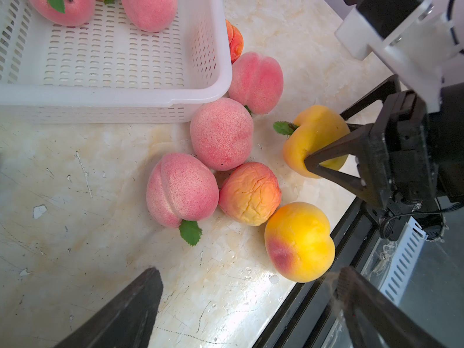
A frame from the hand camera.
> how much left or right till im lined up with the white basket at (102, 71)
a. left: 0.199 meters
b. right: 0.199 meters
a
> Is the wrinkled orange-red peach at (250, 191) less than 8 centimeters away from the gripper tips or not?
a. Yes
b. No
b
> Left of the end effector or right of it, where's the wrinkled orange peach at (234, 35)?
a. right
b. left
b
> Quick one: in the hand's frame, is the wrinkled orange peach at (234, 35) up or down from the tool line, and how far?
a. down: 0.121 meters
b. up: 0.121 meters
b
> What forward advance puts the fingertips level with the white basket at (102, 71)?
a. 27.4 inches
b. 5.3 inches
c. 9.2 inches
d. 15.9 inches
c
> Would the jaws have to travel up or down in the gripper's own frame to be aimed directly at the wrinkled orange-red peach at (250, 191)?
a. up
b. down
b
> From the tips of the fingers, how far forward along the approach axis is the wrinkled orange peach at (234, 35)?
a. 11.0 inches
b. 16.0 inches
a
